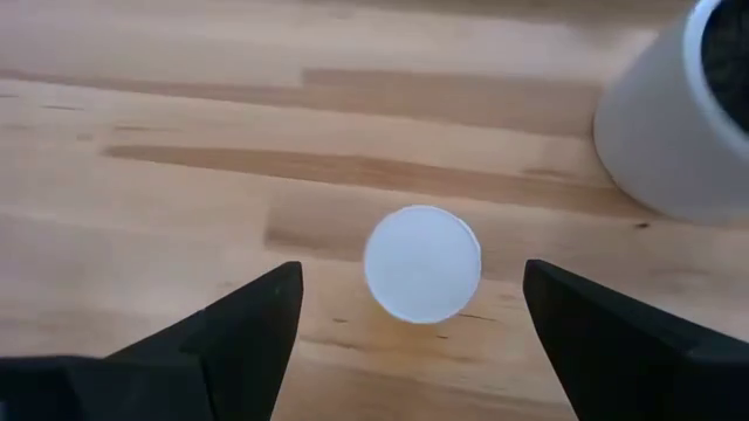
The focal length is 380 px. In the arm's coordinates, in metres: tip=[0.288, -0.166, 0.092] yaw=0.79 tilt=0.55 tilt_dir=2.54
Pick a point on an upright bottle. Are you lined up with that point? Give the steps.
Upright bottle: pixel (423, 263)
Spot straight below the gripper: (419, 274)
Error right in the image: about 0.001 m
Error up in the image: about 0.004 m
Image right, in the arm's axes = (cos(yaw), sin(yaw)) = (cos(0.79), sin(0.79)) = (0.704, 0.710)
Image up, in the arm's axes = (-sin(yaw), cos(yaw)) = (-0.710, 0.704)
Move = error right * image right + error up * image up = 0.001 * (0.704, 0.710) + 0.004 * (-0.710, 0.704) = (-0.002, 0.004) m
Target = tip + move = (0.288, -0.166) + (-0.002, 0.004) = (0.286, -0.162) m
Distance to move = sqrt((-0.002)^2 + 0.004^2) = 0.004 m
Lined up (within 0.02 m)? 0.004 < 0.02, so yes
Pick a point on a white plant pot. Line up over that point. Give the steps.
White plant pot: pixel (686, 117)
Spot straight below the gripper: (419, 274)
Error right in the image: about 0.107 m
Error up in the image: about 0.061 m
Image right, in the arm's axes = (cos(yaw), sin(yaw)) = (cos(0.79), sin(0.79)) = (0.704, 0.710)
Image up, in the arm's axes = (-sin(yaw), cos(yaw)) = (-0.710, 0.704)
Move = error right * image right + error up * image up = 0.107 * (0.704, 0.710) + 0.061 * (-0.710, 0.704) = (0.032, 0.119) m
Target = tip + move = (0.288, -0.166) + (0.032, 0.119) = (0.320, -0.047) m
Distance to move = sqrt(0.032^2 + 0.119^2) = 0.123 m
Already lined up (within 0.02 m)? 0.123 >= 0.02, so no
